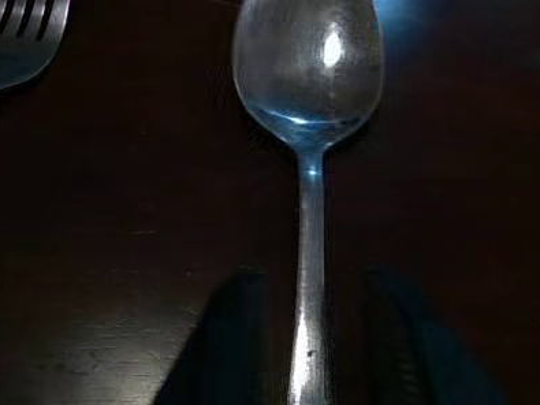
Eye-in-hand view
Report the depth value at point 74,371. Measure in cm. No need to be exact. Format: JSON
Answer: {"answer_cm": 10}
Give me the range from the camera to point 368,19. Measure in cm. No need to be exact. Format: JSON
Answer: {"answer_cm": 14}
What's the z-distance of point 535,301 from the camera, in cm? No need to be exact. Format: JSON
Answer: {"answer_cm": 12}
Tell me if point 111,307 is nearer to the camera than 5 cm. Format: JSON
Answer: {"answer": false}
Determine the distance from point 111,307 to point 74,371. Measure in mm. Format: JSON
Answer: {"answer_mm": 14}
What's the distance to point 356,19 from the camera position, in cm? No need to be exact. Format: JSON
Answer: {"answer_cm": 14}
